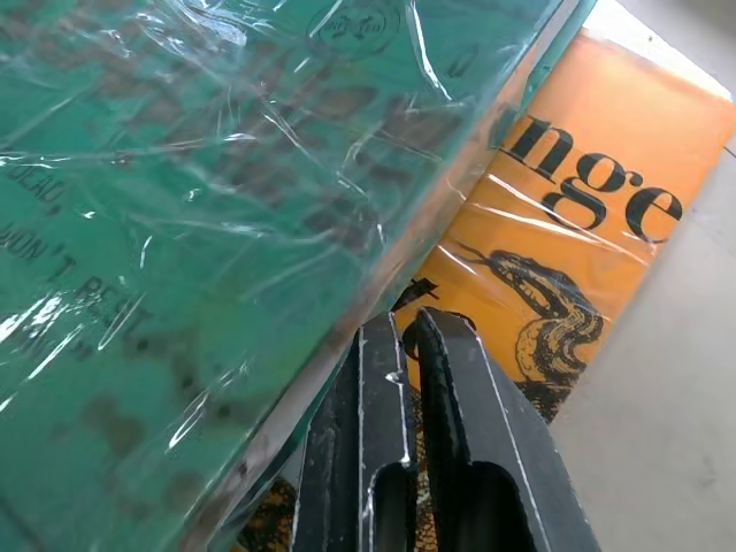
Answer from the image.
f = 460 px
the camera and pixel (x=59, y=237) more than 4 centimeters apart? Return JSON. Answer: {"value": true}
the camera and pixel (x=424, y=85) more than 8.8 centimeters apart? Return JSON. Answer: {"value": true}
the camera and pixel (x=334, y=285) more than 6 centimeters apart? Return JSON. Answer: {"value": true}
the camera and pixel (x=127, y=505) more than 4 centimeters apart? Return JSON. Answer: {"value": true}
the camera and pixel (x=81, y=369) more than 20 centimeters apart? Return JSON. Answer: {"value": false}
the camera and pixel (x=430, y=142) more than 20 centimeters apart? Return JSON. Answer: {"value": false}
